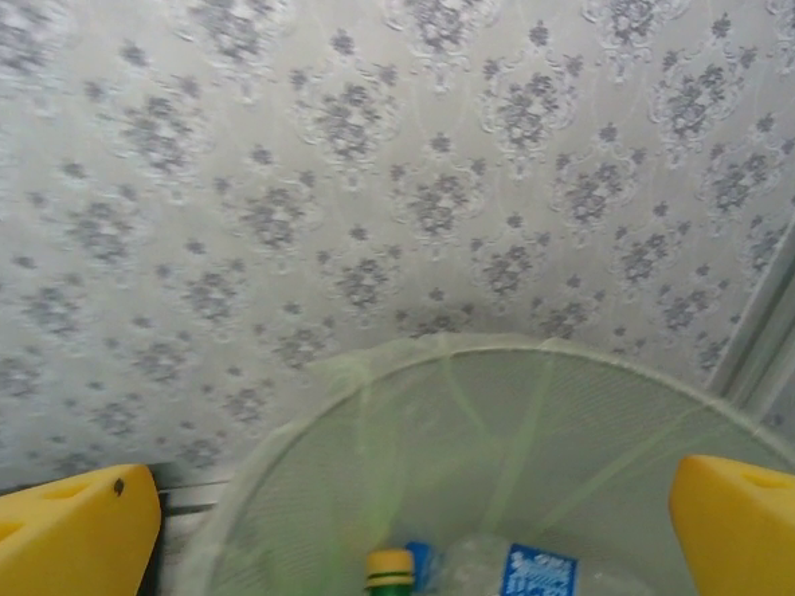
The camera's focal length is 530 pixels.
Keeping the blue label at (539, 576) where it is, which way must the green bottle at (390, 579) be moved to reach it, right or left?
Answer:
right
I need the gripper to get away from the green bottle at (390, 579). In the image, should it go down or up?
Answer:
up
